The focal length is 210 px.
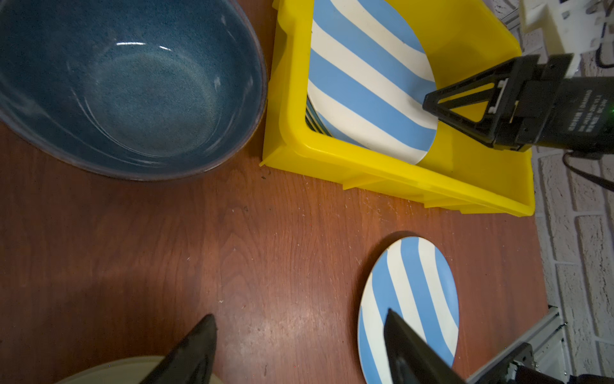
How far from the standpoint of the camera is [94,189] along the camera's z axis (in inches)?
6.11

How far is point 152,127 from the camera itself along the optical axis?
0.556 feet

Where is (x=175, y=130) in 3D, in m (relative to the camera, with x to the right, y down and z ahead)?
(-0.104, -0.053, 0.177)

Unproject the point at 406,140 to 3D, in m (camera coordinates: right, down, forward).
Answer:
(0.126, -0.067, 0.261)

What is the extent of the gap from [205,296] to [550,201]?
2.732 feet

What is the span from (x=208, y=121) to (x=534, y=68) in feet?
0.948

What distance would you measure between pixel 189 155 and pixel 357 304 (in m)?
0.230

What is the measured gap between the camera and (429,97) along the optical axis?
250mm

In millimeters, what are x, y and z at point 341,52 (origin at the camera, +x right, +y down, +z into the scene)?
(42, -146, 228)

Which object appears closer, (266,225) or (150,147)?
(150,147)

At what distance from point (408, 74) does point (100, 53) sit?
31.2 centimetres

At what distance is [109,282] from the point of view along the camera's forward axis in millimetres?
154

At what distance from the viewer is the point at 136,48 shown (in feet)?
0.548

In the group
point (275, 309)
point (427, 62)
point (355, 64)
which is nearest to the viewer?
point (275, 309)

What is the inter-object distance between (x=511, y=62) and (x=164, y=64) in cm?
30.5

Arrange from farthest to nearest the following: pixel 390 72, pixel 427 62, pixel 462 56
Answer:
pixel 462 56 → pixel 427 62 → pixel 390 72

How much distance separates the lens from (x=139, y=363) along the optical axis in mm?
122

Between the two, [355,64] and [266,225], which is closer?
[266,225]

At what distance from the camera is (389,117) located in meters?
0.253

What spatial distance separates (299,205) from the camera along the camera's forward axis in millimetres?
233

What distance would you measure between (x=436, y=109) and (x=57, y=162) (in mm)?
345

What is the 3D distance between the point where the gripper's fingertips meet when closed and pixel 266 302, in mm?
124

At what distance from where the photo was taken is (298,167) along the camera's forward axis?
8.20 inches

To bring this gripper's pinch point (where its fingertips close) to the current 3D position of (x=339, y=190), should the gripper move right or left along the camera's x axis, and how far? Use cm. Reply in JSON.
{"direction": "right", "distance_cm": 4.6}

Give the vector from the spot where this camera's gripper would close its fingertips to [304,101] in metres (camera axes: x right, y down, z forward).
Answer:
(0.003, -0.107, 0.038)

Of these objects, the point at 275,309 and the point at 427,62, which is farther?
the point at 427,62

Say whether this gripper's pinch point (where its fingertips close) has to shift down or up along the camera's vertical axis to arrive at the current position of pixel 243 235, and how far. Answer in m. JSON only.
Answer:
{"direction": "up", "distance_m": 0.020}
